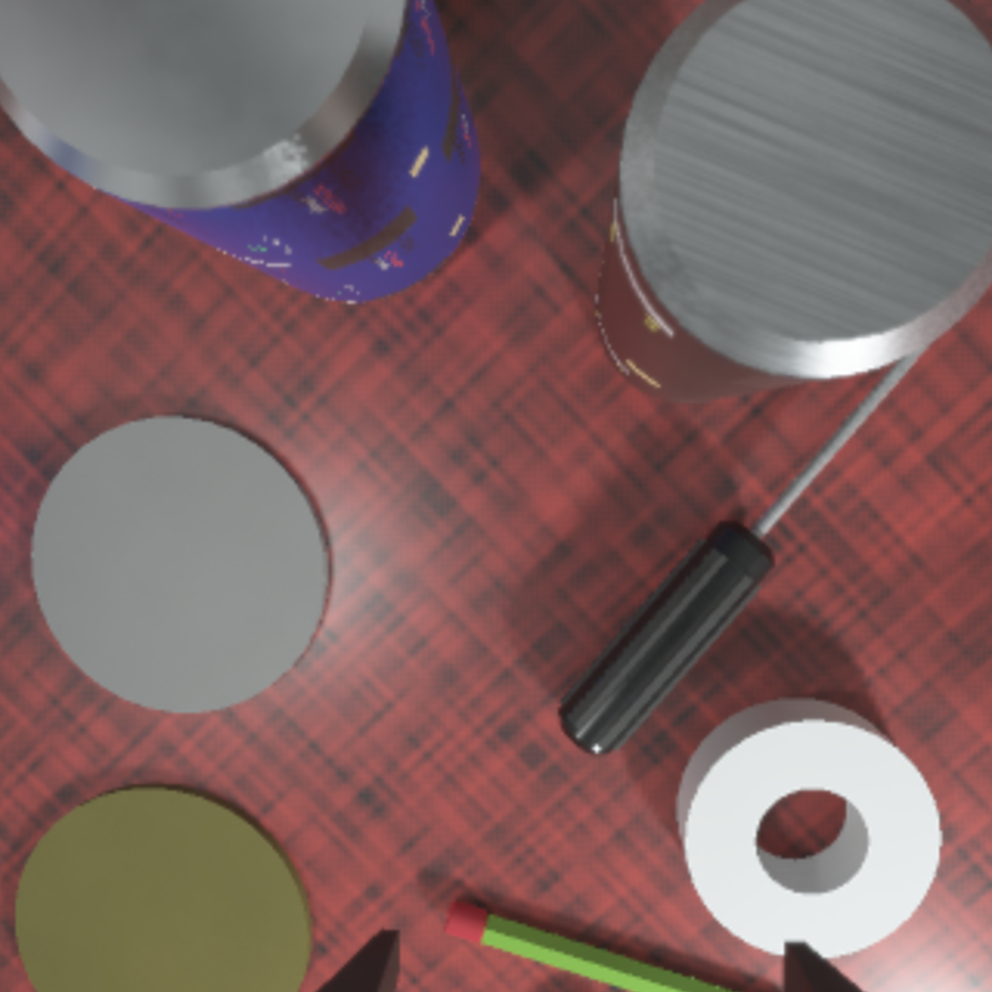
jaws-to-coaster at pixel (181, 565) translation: 119 mm left; 52 mm up; 109 mm forward
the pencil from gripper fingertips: 127 mm
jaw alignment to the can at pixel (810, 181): 25 mm right; 121 mm up
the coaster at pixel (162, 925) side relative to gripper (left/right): left
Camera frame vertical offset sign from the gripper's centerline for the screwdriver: up
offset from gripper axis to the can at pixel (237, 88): 57 mm left; 144 mm up
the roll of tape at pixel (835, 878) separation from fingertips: 127 mm
